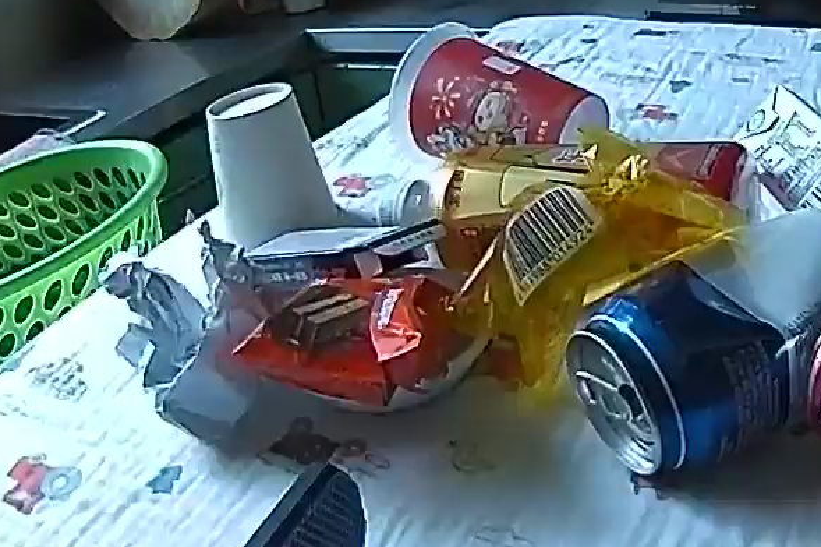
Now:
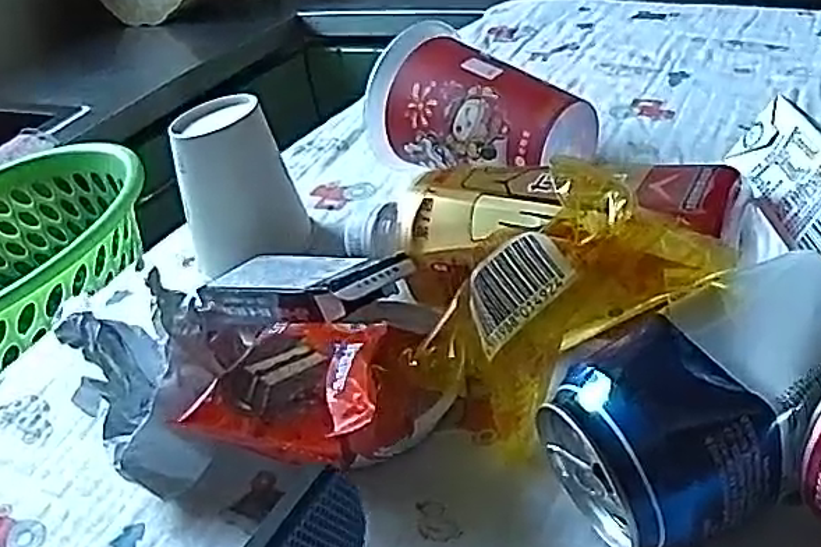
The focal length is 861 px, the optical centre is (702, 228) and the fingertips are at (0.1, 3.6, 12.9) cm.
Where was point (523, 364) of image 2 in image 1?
[550, 313]
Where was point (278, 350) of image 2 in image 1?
[322, 296]
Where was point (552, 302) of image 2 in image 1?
[581, 248]
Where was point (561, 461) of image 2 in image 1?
[589, 388]
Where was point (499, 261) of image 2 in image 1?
[534, 210]
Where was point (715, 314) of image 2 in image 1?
[727, 263]
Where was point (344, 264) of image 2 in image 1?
[378, 231]
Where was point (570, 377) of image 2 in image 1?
[597, 314]
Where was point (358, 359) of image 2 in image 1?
[401, 301]
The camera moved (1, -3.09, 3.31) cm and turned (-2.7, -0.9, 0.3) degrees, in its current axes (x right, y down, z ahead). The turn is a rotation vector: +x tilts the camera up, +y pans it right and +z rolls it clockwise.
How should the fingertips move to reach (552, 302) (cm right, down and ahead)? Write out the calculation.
Match in image 1: (581, 248)
Lens distortion: small
Corrected for the turn = (581, 248) rotated by (2.7, 0.9, -0.3) degrees = (595, 208)
Disparity in y = 208 - 302 = -94 px
Pixels from centre = 208 - 228 = -20 px
Depth = (focal length × move down - pixels from centre × move ahead) / disparity = (861 × (-3.09) - (-20) × 3.31) / (-94) = (-2660.49 - (-66.2)) / (-94) = -2594.29 / (-94) = 27.6 cm
Right of the camera = (x - centre x) × depth / focal length = (552 - 702) × 27.6 / 861 = -4.8 cm
Down from the camera = (y - centre y) × depth / focal length = (302 - 228) × 27.6 / 861 = 2.4 cm
From the fingertips = (right, down, depth) - fingertips = (-4.8, 2.4, 27.6) - (0.1, 3.6, 12.9) = (-4.9, -1.2, 14.7) cm
Between the fingers? no
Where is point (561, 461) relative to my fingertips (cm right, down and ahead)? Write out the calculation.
Match in image 1: (589, 388)
Lens distortion: small
Corrected for the turn = (589, 388) rotated by (2.7, 0.9, -0.3) degrees = (604, 347)
Disparity in y = 347 - 461 = -114 px
Pixels from centre = 347 - 228 = 119 px
Depth = (focal length × move down - pixels from centre × move ahead) / disparity = (861 × (-3.09) - 119 × 3.31) / (-114) = (-2660.49 - 393.89) / (-114) = -3054.38 / (-114) = 26.8 cm
Right of the camera ≈ -4.6 cm
Down from the camera ≈ 7.5 cm
From the fingertips = (right, down, depth) - fingertips = (-4.6, 7.5, 26.8) - (0.1, 3.6, 12.9) = (-4.7, 3.9, 13.9) cm
Between the fingers? no
